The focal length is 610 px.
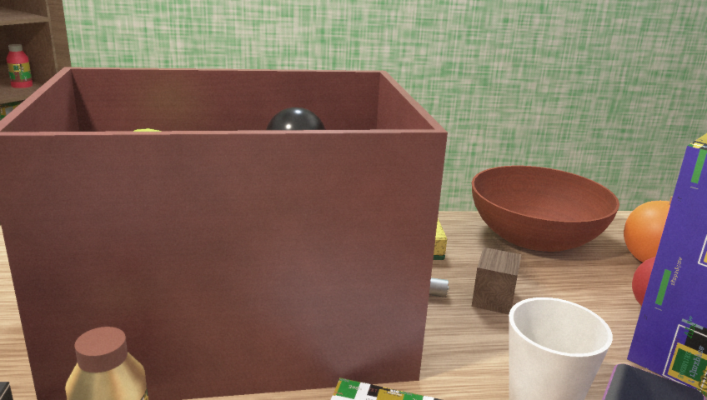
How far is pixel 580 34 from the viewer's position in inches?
43.06

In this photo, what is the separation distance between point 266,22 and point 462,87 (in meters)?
0.365

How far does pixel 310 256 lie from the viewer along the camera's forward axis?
453mm

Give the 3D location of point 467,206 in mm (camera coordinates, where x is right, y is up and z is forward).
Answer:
(225, -12, 1211)

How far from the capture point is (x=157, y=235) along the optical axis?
42.5 cm

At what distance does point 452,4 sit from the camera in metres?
1.049

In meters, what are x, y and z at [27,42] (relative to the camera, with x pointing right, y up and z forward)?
(-0.842, 0.405, 1.581)

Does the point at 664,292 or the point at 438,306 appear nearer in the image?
the point at 664,292

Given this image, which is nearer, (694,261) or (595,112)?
(694,261)

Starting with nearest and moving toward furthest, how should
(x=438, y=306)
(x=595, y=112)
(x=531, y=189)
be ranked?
(x=438, y=306) < (x=531, y=189) < (x=595, y=112)

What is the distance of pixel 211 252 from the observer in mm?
438

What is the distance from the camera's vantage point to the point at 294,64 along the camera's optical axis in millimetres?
1062

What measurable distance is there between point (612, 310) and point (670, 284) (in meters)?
0.128

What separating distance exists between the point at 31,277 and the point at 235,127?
242 mm

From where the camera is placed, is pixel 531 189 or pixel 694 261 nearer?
pixel 694 261

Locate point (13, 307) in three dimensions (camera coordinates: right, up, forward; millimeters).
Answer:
(-326, -103, 588)

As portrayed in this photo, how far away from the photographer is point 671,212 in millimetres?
498

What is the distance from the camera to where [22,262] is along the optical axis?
41.7 centimetres

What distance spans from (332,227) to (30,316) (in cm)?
22.2

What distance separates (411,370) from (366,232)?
0.459 feet

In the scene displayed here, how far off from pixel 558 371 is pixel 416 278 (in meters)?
0.122

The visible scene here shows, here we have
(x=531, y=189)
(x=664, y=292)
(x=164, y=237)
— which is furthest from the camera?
(x=531, y=189)

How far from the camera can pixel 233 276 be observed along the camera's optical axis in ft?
1.472
